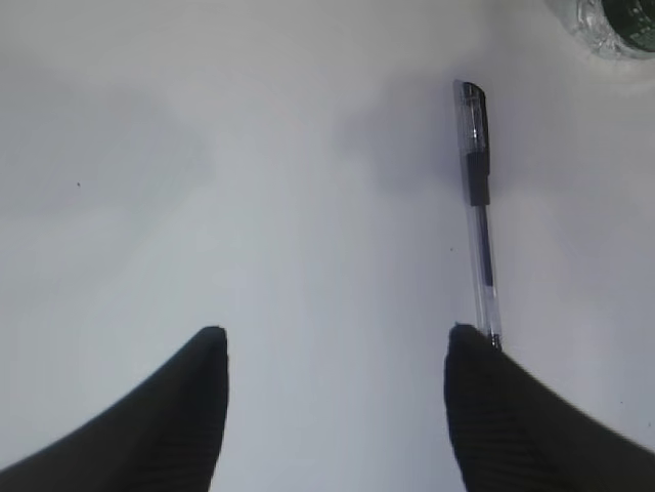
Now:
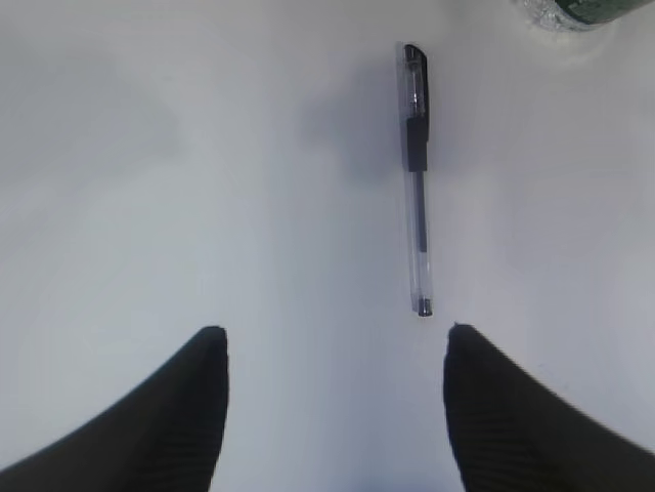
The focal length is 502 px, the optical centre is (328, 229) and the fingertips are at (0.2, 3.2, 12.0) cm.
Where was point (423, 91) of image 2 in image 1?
[482, 126]
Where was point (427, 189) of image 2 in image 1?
[490, 221]
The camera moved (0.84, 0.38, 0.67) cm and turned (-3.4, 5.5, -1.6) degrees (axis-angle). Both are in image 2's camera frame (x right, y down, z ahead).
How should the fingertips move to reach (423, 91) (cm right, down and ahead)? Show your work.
Match in image 1: (482, 126)
Lens distortion: small
Without the rotation = (482, 126) rotated by (3.4, -5.5, 1.6) degrees = (436, 101)
Shift in x = 436 - 423 = 13 px
Pixels from centre = 436 - 328 = 108 px
Depth = (focal length * move right - pixels from centre * move ahead) / shift = (502 * 0.84 - 108 * 0.67) / 13 = (421.68 - 72.36) / 13 = 349.32 / 13 = 26.9 cm
Right of the camera = (x - centre x) * depth / focal length = (423 - 328) * 26.9 / 502 = 5.1 cm
Down from the camera = (y - centre y) * depth / focal length = (91 - 229) * 26.9 / 502 = -7.4 cm
Offset = (right, down, depth) - fingertips = (5.1, -7.4, 26.9) - (0.2, 3.2, 12.0) = (4.9, -10.6, 14.9) cm
Between the fingers? no
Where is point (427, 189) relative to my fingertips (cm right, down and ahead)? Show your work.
Match in image 1: (490, 221)
Lens distortion: small
Without the rotation = (490, 221) rotated by (3.4, -5.5, 1.6) degrees = (439, 195)
Shift in x = 439 - 427 = 12 px
Pixels from centre = 439 - 328 = 111 px
Depth = (focal length * move right - pixels from centre * move ahead) / shift = (502 * 0.84 - 111 * 0.67) / 12 = (421.68 - 74.37) / 12 = 347.31 / 12 = 28.9 cm
Right of the camera = (x - centre x) * depth / focal length = (427 - 328) * 28.9 / 502 = 5.7 cm
Down from the camera = (y - centre y) * depth / focal length = (189 - 229) * 28.9 / 502 = -2.3 cm
Offset = (right, down, depth) - fingertips = (5.7, -2.3, 28.9) - (0.2, 3.2, 12.0) = (5.5, -5.5, 16.9) cm
Between the fingers? no
